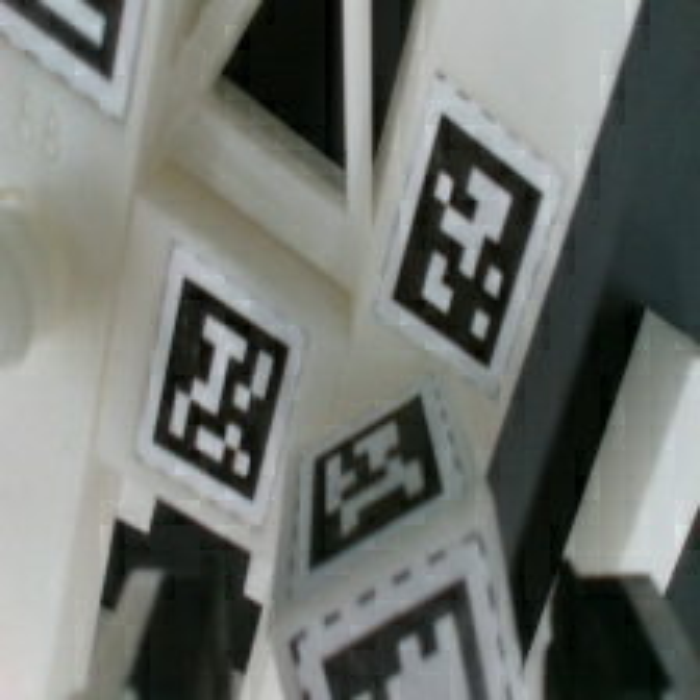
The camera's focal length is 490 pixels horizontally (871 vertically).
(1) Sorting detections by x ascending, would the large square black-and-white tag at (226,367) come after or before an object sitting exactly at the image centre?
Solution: Before.
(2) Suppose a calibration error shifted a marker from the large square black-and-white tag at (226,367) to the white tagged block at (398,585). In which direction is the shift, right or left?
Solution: Right.
